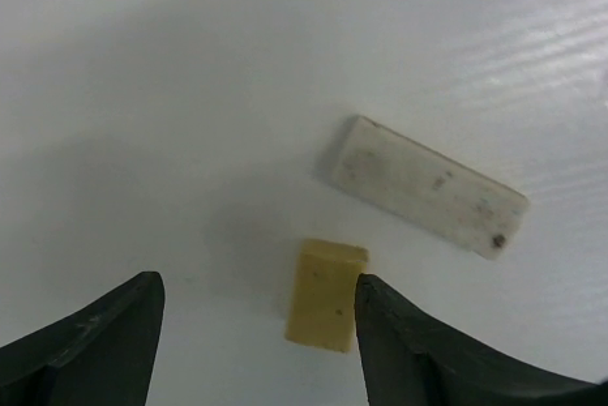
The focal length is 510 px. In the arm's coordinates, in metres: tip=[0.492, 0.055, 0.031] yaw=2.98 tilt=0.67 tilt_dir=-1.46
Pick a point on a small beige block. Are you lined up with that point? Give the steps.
Small beige block: pixel (329, 266)
Where the gripper would land, going straight down: (271, 262)
Error right in the image: about 0.020 m
Error up in the image: about 0.003 m
Image right, in the arm's axes = (cos(yaw), sin(yaw)) = (cos(2.98), sin(2.98)) = (-0.987, 0.161)
Image up, in the arm's axes = (-sin(yaw), cos(yaw)) = (-0.161, -0.987)
Move = error right * image right + error up * image up = 0.020 * (-0.987, 0.161) + 0.003 * (-0.161, -0.987) = (-0.020, 0.000) m
Goal = tip + move = (0.492, 0.055) + (-0.020, 0.000) = (0.472, 0.055) m
Distance to move = sqrt((-0.020)^2 + 0.000^2) = 0.02000 m
Lined up (within 0.02 m)? 0.02000 >= 0.02, so no
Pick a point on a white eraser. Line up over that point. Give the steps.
White eraser: pixel (384, 167)
Where the gripper would land, going straight down: (271, 262)
Error right in the image: about 0.035 m
Error up in the image: about 0.033 m
Image right, in the arm's axes = (cos(yaw), sin(yaw)) = (cos(2.98), sin(2.98)) = (-0.987, 0.161)
Image up, in the arm's axes = (-sin(yaw), cos(yaw)) = (-0.161, -0.987)
Move = error right * image right + error up * image up = 0.035 * (-0.987, 0.161) + 0.033 * (-0.161, -0.987) = (-0.040, -0.027) m
Goal = tip + move = (0.492, 0.055) + (-0.040, -0.027) = (0.452, 0.028) m
Distance to move = sqrt((-0.040)^2 + (-0.027)^2) = 0.048 m
Lined up already (within 0.02 m)? 0.048 >= 0.02, so no
